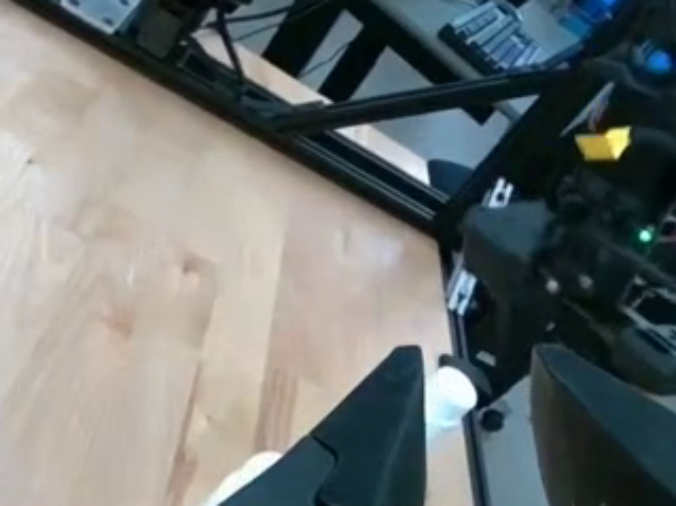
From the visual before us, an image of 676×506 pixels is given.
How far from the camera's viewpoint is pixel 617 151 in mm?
345

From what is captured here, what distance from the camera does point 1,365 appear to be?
0.38m

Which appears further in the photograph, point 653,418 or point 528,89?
point 528,89

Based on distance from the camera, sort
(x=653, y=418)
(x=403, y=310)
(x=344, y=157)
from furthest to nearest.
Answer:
(x=344, y=157) > (x=403, y=310) > (x=653, y=418)

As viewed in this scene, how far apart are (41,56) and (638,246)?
19.33 inches

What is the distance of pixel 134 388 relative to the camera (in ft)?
1.37

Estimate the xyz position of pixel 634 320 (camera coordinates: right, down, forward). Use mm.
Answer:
(153, 35, 340)

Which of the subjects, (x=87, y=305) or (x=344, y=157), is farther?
(x=344, y=157)

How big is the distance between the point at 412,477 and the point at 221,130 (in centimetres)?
61.3

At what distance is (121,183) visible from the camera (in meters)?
0.53

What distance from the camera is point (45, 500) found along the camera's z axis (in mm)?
347

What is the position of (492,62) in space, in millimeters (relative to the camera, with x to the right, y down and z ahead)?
(253, -310, 1090)

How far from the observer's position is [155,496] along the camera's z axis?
379 mm

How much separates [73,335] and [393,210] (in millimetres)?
396

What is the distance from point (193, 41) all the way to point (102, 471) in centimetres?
43.8

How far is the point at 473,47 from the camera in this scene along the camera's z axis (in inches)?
42.48

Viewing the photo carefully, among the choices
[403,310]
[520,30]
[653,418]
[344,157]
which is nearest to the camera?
[653,418]

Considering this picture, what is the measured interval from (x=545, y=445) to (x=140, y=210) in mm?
469

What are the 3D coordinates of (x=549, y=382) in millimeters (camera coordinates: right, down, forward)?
(29, 18, 92)

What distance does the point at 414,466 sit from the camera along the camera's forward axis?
8.2 cm

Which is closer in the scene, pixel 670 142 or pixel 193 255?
pixel 670 142

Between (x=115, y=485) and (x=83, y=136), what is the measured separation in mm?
285

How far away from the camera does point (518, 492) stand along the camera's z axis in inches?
21.34
